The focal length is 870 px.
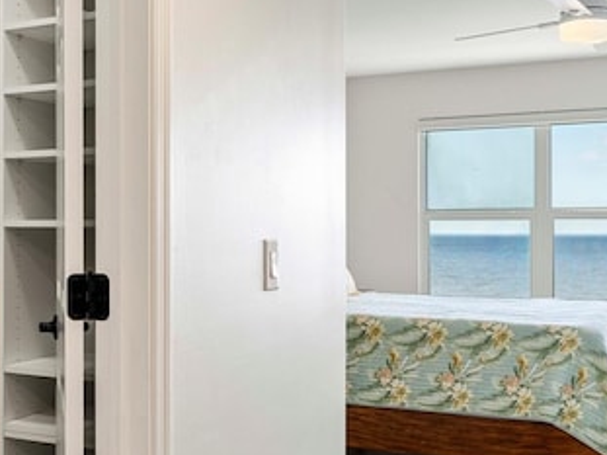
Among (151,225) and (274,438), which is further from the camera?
(274,438)

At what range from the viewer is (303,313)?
2.36m

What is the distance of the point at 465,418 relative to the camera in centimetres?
437

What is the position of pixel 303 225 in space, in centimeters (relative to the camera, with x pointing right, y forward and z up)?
(0, 235, 0)

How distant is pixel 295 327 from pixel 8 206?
1.11 metres

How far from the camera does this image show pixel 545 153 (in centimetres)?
705

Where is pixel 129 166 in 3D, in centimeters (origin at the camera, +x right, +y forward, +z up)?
(-34, 166, 12)

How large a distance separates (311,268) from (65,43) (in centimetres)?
101

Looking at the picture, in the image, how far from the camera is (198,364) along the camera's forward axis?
1782 mm

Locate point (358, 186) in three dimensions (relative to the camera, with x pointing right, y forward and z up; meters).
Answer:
(0.46, 7.54, 0.35)

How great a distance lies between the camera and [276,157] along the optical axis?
2.18m

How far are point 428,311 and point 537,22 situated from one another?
2.15m

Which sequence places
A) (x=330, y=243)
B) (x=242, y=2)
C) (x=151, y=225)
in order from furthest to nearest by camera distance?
(x=330, y=243) → (x=242, y=2) → (x=151, y=225)

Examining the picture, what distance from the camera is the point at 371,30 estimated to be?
5.82m

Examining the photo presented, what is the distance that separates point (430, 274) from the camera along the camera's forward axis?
24.1 ft

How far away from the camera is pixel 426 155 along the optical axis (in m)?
7.42

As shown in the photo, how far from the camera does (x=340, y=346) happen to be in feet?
8.89

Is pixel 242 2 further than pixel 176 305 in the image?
Yes

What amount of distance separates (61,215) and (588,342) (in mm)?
3158

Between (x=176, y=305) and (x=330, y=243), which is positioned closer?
(x=176, y=305)

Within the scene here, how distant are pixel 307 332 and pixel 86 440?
81 cm

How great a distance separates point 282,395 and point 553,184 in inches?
208

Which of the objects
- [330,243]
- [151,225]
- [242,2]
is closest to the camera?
[151,225]
